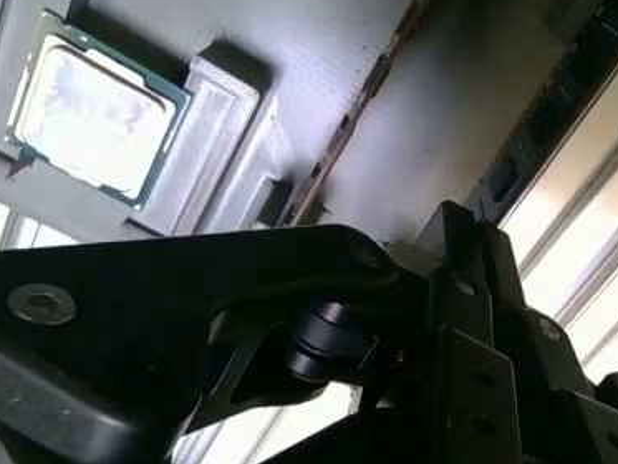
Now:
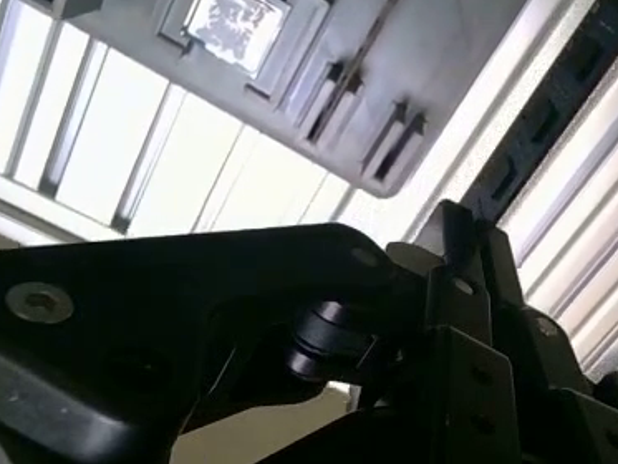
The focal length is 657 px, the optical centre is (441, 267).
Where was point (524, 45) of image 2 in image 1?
[595, 151]
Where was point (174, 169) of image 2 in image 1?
hidden
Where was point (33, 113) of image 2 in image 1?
out of view
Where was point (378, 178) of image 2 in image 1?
hidden
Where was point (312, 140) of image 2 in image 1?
hidden
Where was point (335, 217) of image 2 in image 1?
hidden
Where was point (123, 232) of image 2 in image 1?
out of view
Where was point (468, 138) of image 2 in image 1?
hidden
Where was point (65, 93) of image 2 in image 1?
out of view
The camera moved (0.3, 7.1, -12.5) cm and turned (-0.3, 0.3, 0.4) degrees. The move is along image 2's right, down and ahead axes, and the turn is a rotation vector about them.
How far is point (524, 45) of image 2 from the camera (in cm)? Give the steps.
Same point in image 1: (595, 151)
Lens distortion: small
Corrected for the turn = (595, 151) rotated by (0.3, -0.3, -0.4) degrees = (591, 147)
Parallax in y = 147 - 45 = 102 px
Pixels from centre = 147 - 267 = -120 px
Depth = (focal length * move down - pixels from centre * move ahead) / parallax = (657 * 7.1 - (-120) * (-12.5)) / 102 = (4664.7 - 1500) / 102 = 3164.7 / 102 = 31.0 cm
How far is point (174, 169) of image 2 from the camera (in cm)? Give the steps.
Same point in image 1: hidden, so can't triangulate
Estimated depth ≈ 33.8 cm
